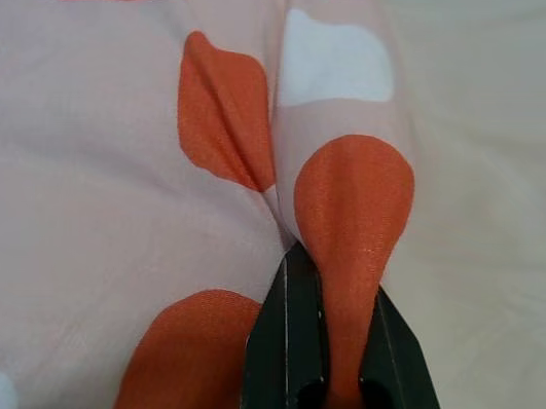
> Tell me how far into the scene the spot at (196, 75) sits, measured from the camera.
11.7 cm.
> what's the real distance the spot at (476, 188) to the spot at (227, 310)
17.1 cm.
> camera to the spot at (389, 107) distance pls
11.0 cm.
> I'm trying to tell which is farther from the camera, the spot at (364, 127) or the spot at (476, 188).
The spot at (476, 188).
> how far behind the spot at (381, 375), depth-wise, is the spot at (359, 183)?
2.0 cm.
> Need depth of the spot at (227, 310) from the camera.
9.4 cm.
